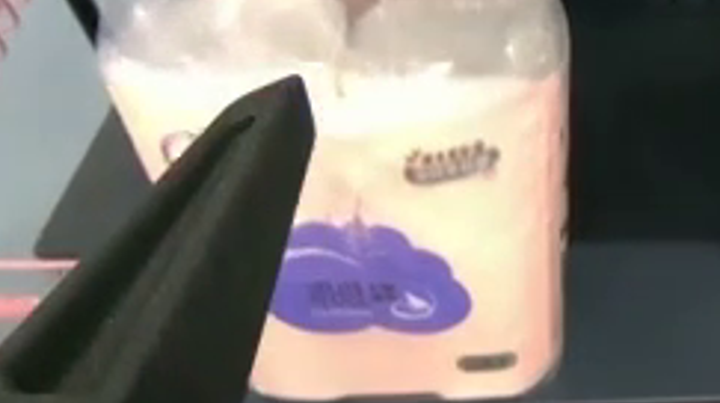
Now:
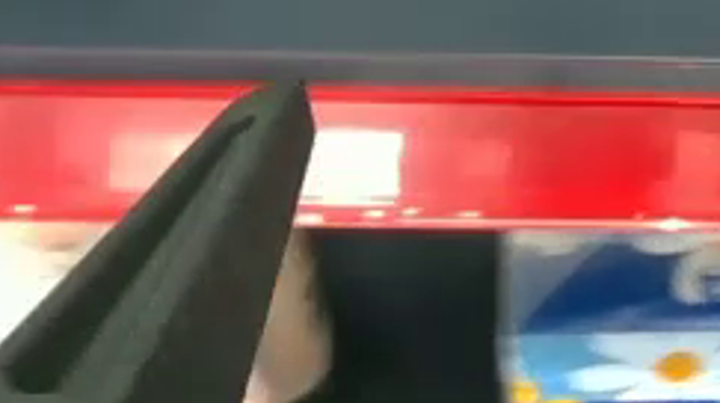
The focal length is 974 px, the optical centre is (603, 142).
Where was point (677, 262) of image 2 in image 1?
out of view
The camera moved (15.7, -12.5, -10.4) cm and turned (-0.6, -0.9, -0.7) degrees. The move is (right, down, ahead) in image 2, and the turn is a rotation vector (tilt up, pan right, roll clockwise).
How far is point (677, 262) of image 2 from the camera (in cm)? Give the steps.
Same point in image 1: out of view, so can't triangulate
Depth by eye ≈ 44.7 cm
